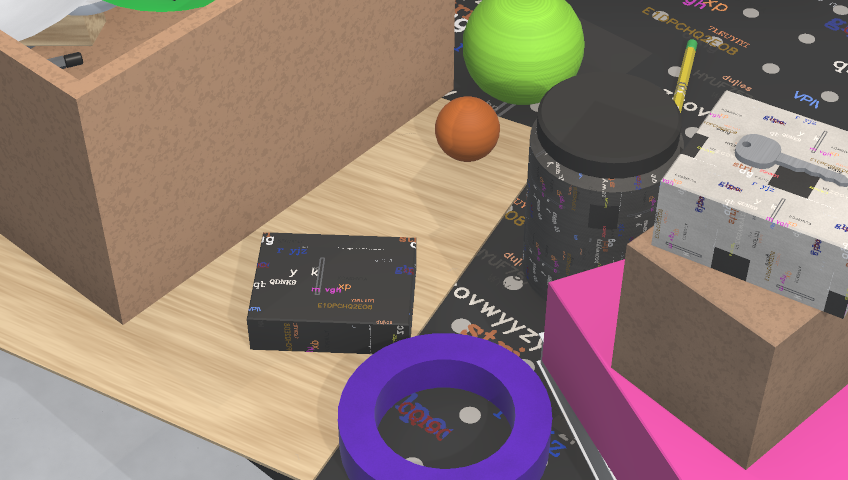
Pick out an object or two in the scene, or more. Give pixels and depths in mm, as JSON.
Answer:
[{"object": "jar", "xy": [594, 172], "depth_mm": 811}, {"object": "box", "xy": [332, 293], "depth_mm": 864}]

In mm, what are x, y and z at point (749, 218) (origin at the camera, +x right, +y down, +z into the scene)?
(140, -9, 641)

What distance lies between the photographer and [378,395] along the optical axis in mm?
813

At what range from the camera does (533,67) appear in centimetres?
98.6

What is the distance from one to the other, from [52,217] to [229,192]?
0.345 ft

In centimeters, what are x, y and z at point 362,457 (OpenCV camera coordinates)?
(-3.2, 11.4, 78.3)

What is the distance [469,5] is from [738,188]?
0.507 m

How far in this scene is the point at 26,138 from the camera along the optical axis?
32.86 inches

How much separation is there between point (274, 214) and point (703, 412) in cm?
35.0

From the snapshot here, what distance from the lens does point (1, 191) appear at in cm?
90.1

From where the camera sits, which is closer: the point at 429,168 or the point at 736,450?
the point at 736,450

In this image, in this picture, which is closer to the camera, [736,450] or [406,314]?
[736,450]

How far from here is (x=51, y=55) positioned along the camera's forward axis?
106.9 centimetres

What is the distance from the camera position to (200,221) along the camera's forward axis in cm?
89.4

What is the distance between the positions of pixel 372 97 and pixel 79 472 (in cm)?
81.8

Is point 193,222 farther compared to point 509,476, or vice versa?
point 193,222

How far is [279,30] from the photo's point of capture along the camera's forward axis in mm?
866

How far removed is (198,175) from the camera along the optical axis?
2.861 feet
